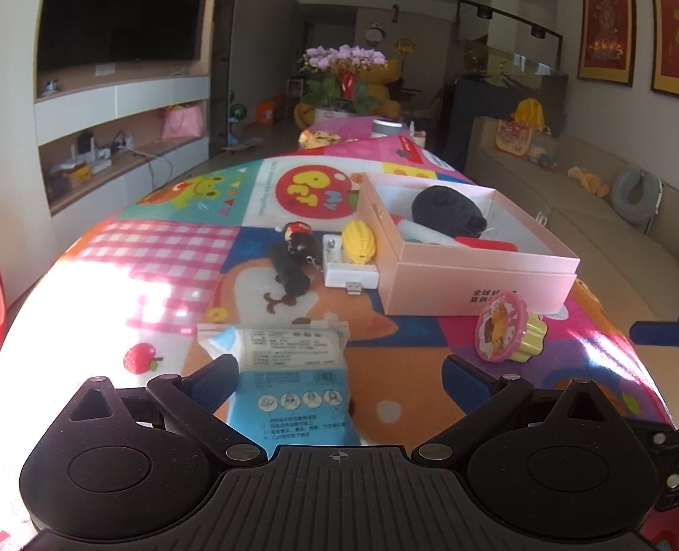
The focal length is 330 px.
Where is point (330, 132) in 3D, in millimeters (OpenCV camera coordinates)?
(-28, -477, 1021)

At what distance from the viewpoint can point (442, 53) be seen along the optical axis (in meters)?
4.075

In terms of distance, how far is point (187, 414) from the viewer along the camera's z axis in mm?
73

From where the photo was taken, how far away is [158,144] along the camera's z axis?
1952mm

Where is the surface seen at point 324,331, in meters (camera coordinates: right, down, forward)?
(-0.009, 0.033, 0.195)

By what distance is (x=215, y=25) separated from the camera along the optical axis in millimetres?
2025

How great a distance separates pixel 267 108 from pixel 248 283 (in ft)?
14.122

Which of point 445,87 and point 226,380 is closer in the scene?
point 226,380

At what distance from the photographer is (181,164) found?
2062 mm

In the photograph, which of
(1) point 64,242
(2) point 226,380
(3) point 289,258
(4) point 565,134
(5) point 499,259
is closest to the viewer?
(2) point 226,380

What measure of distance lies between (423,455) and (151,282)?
28.8 cm

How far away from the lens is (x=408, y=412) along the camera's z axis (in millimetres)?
193

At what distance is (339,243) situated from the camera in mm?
343

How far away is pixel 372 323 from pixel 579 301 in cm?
27.2

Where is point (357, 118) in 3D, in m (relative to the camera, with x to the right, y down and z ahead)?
(0.062, -0.536, 1.023)

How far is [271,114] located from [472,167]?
2924mm

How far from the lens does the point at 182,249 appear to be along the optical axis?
1.062 feet

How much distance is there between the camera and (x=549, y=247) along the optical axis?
307 millimetres

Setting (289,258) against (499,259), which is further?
(289,258)

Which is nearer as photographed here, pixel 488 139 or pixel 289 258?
pixel 289 258

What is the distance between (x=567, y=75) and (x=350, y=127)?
2.299 meters

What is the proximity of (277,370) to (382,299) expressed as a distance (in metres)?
0.144

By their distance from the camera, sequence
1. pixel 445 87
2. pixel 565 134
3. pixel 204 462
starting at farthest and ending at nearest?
pixel 445 87 → pixel 565 134 → pixel 204 462
